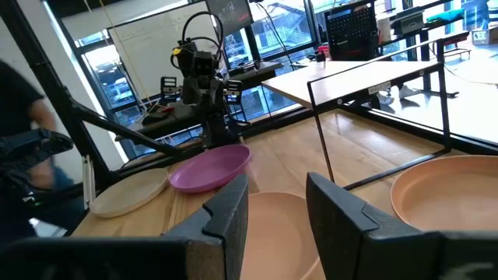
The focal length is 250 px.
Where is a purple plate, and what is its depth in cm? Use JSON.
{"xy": [213, 167], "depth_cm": 63.9}
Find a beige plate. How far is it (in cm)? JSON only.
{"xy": [128, 194], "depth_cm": 63.4}
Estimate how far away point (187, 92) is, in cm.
55.8
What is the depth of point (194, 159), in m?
0.663
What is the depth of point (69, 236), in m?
0.530
